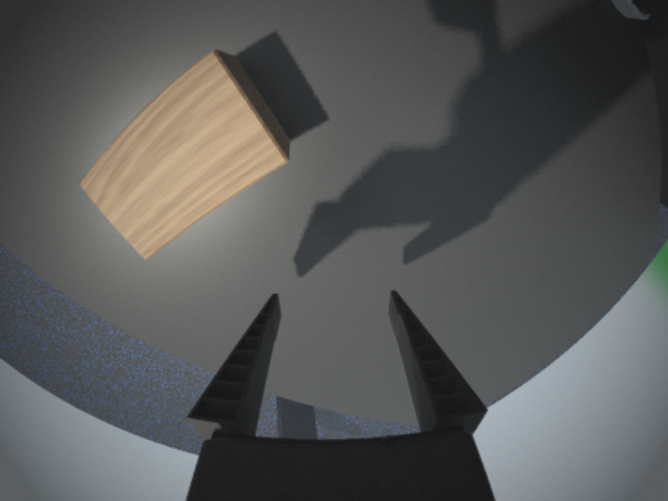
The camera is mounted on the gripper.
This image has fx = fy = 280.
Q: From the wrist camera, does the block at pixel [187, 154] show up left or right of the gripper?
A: left
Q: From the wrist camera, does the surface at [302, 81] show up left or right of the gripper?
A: left
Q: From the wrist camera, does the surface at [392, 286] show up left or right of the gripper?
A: right
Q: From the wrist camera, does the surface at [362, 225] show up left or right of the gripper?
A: right
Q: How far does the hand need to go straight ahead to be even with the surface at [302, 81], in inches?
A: 0.3
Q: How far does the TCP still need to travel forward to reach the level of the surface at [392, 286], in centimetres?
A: 4.2
